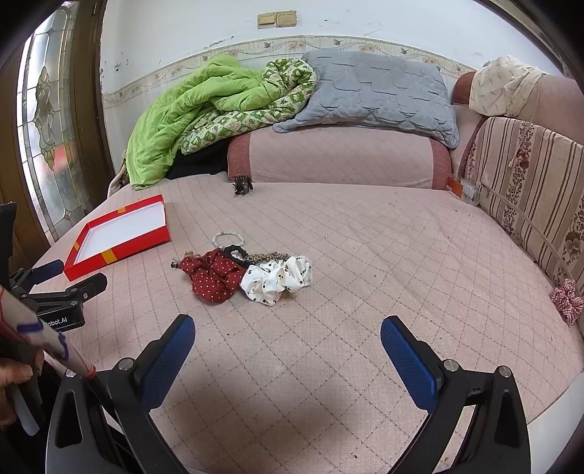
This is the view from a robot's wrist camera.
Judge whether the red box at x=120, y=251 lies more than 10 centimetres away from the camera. Yes.
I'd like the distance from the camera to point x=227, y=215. Approx. 49.1 centimetres.
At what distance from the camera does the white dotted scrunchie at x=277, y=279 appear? Approx. 24.9 centimetres.
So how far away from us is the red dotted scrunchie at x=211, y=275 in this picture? Approx. 29.2 centimetres.
